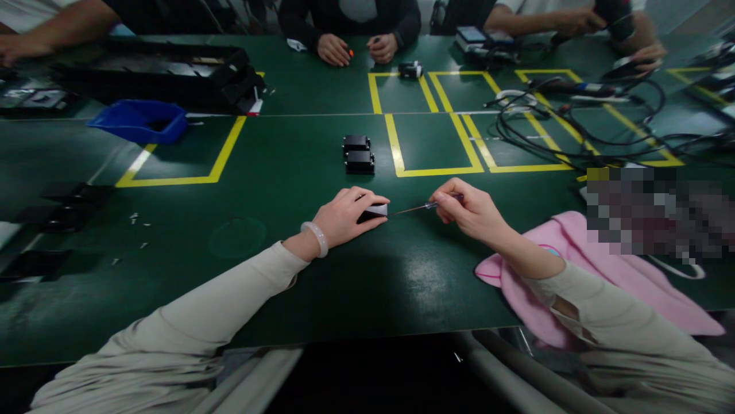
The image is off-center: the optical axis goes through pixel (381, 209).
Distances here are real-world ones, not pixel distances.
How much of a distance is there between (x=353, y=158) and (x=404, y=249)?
0.247 meters

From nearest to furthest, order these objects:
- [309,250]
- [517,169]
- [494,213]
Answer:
1. [494,213]
2. [309,250]
3. [517,169]

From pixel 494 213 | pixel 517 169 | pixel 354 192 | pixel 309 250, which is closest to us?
pixel 494 213

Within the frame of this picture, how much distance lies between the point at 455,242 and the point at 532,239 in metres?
0.119

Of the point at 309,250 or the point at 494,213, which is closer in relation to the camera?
the point at 494,213

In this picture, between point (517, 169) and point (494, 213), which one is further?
point (517, 169)

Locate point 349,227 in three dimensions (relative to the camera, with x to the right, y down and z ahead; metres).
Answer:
(-0.046, 0.034, 0.261)

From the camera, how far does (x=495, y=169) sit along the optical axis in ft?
1.283

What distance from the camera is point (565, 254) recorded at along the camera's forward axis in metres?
0.288

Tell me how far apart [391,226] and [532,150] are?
0.423 metres

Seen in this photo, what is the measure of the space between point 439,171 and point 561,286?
0.295 metres

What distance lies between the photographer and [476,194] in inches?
8.46

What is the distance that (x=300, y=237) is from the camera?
0.255 m

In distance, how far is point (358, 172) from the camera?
0.369 meters

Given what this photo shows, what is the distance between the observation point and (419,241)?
1.020 feet

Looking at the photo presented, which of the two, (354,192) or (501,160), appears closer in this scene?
(354,192)

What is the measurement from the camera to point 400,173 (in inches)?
14.85

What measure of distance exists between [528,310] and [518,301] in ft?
0.055

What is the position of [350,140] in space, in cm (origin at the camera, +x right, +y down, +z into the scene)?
(-6.5, -19.1, 38.0)

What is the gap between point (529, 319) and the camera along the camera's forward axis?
0.781 ft

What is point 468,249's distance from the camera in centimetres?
31.4

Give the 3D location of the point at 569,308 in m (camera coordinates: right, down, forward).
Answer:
(0.214, 0.150, 0.207)

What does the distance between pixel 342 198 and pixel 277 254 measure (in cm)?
13.1
